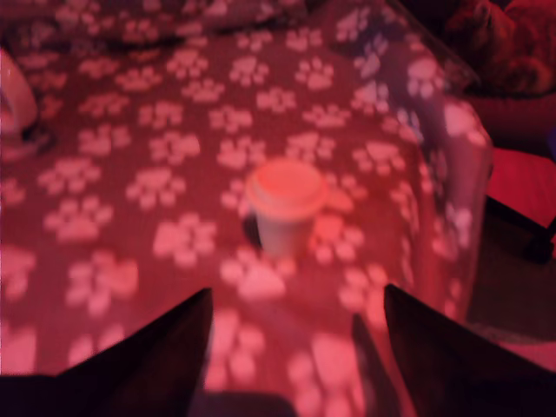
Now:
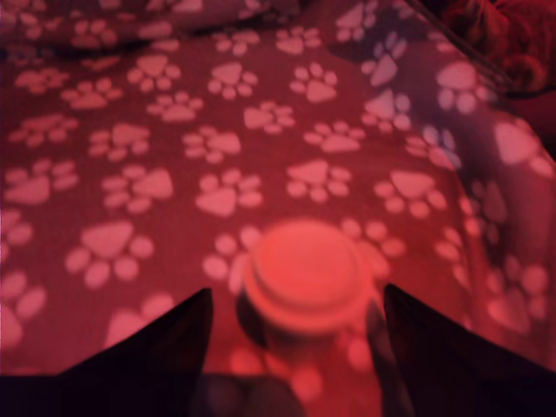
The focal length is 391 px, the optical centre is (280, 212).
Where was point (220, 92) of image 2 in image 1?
[238, 80]
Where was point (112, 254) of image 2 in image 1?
[157, 188]
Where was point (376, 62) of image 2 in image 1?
[365, 58]
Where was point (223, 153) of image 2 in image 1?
[239, 125]
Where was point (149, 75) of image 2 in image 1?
[183, 65]
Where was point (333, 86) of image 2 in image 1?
[329, 77]
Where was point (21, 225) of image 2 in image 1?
[92, 168]
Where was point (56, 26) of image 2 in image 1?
[110, 24]
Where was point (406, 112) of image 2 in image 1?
[385, 98]
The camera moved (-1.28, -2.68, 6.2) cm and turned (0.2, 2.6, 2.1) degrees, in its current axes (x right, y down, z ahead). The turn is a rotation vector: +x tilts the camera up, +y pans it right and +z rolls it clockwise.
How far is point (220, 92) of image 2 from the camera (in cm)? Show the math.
Match in image 1: (238, 80)
Lens distortion: small
Corrected for the turn = (238, 80) rotated by (-0.2, -2.6, -2.1) degrees = (215, 83)
Parallax in y = 83 - 92 = -9 px, too small to triangulate
Depth by eye ≈ 25.2 cm
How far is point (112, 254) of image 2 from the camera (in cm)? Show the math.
Match in image 1: (157, 188)
Lens distortion: small
Corrected for the turn = (157, 188) rotated by (-0.2, -2.6, -2.1) degrees = (136, 194)
Parallax in y = 194 - 254 = -60 px
Pixels from centre = 194 - 212 = -18 px
Depth = (focal length · move down - pixels from centre · move ahead) / parallax = (391 · (-2.68) - (-18) · 6.2) / (-60) = (-1047.88 - (-111.6)) / (-60) = -936.28 / (-60) = 15.6 cm
